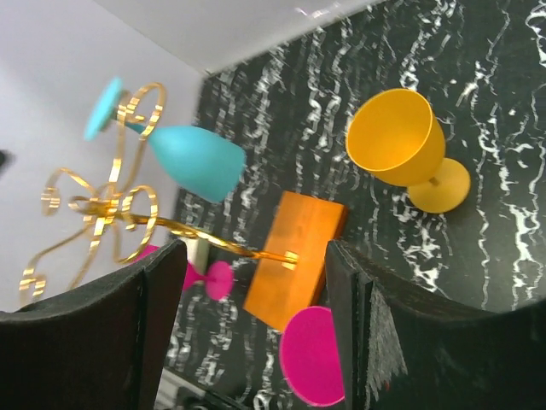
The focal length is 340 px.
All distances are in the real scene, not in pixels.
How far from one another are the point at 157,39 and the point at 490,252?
831 millimetres

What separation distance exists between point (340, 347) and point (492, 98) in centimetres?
42.7

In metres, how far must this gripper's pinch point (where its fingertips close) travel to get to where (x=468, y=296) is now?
0.331

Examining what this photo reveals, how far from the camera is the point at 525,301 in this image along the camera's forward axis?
0.341 m

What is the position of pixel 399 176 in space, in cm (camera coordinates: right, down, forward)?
(11.9, -3.0, 31.6)

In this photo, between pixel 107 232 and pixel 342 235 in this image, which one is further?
pixel 107 232

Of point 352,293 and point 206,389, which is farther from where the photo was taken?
point 206,389

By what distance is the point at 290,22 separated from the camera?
2.274ft

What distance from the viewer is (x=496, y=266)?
36.5cm

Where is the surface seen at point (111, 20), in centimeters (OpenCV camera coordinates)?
(-36.6, -42.2, 74.8)

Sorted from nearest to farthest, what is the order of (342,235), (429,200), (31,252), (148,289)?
1. (148,289)
2. (429,200)
3. (342,235)
4. (31,252)

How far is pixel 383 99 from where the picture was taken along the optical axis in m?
0.330

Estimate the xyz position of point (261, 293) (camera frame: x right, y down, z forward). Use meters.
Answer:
(-0.020, 0.138, 0.546)

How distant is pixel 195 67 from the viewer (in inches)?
35.34

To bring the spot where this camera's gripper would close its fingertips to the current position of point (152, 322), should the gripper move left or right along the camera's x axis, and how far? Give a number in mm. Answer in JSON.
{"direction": "left", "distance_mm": 29}

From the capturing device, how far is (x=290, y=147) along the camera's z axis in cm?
62.0

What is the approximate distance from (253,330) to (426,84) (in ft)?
1.527

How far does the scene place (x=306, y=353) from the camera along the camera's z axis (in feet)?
1.114

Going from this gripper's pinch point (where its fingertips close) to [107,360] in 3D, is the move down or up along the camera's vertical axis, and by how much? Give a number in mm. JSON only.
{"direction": "down", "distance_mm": 17}

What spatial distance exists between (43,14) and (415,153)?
0.757m

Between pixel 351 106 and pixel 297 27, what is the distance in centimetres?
26.0

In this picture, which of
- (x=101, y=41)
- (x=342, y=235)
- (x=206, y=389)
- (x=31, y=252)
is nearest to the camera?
(x=342, y=235)

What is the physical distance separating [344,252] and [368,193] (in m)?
0.386

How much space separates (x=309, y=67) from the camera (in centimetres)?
64.5

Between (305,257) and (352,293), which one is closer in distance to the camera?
(352,293)

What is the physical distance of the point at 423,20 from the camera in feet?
1.667

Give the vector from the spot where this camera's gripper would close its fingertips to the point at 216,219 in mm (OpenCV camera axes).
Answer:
(-112, 8, 555)
